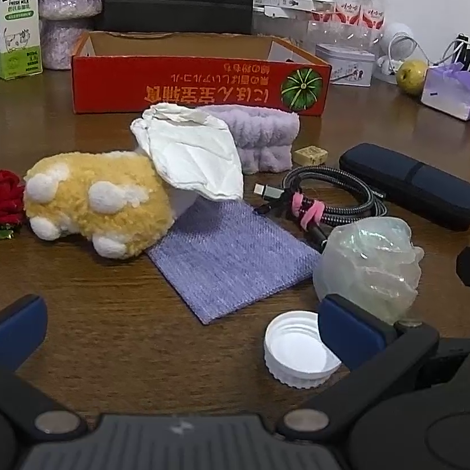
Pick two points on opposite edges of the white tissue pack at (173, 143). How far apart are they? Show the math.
Real span ~ 7.9 cm
Edge pixels: (130, 128), (242, 167)
Span in the image = sqrt((242 - 130)**2 + (167 - 128)**2) = 119 px
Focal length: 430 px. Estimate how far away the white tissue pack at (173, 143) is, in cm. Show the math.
Distance from the camera = focal length * real span / span in the image = 430 * 7.9 / 119 = 28.5 cm
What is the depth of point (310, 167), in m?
0.353
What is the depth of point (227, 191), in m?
0.254
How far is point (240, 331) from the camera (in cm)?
21.4
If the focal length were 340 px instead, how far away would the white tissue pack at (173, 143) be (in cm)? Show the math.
Distance from the camera = focal length * real span / span in the image = 340 * 7.9 / 119 = 22.6 cm
